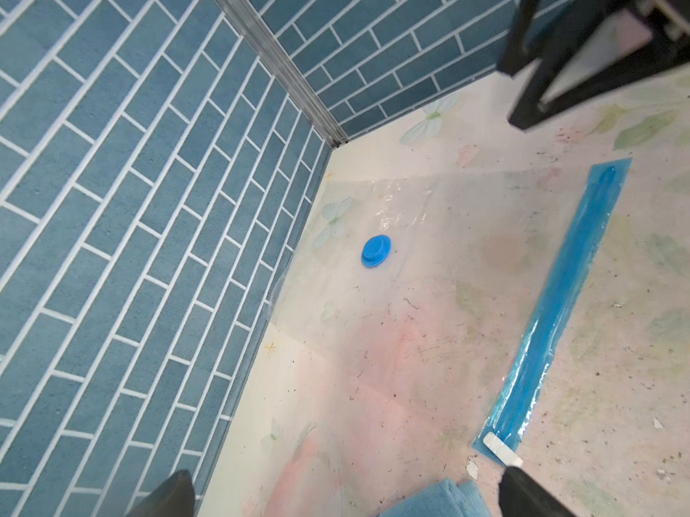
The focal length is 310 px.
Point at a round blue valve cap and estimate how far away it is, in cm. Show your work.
Pixel: (378, 245)
Endpoints: (362, 259), (391, 240)
Size in the image = √((391 − 362)² + (259 − 240)²) = 35 px
Physical size ≈ 5.1 cm
Depth = focal length × physical size ÷ size in the image = 310 × 5.1 ÷ 35 = 45.2 cm
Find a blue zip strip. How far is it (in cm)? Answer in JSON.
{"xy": [514, 408], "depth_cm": 27.8}
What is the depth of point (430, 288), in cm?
38.8
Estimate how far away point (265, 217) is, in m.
0.61
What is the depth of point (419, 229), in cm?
44.3
